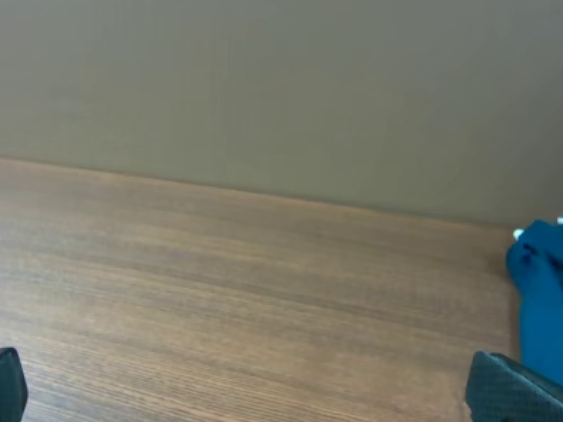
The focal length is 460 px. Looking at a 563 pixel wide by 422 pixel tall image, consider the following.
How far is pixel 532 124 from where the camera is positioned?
1.799 feet

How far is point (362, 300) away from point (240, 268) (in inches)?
4.95

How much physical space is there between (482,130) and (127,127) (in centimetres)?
46.8

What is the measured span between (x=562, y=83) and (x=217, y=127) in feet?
1.348

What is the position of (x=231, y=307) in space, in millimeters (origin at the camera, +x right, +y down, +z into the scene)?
(-46, 87, 418)

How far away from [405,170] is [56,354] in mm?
448

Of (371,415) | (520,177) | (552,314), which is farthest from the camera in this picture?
(520,177)

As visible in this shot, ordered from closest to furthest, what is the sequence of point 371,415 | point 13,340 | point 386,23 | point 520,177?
point 371,415, point 13,340, point 386,23, point 520,177

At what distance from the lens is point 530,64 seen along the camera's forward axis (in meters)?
0.519

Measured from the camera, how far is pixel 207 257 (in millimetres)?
490

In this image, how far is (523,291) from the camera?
456 millimetres

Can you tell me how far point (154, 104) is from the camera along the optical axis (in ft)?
2.051

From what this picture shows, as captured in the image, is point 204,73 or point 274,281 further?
point 204,73

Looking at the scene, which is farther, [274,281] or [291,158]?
[291,158]

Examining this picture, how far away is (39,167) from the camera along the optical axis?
68.7 centimetres

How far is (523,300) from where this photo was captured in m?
0.443

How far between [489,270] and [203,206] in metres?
0.346

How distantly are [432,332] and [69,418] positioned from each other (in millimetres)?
292

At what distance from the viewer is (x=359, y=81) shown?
22.10 inches

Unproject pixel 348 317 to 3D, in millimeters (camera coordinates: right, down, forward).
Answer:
(59, 95, 418)

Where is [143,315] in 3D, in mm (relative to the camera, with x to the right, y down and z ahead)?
(-121, 91, 398)

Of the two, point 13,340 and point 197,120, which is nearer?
point 13,340

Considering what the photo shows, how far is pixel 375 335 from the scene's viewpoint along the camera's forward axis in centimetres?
39.7
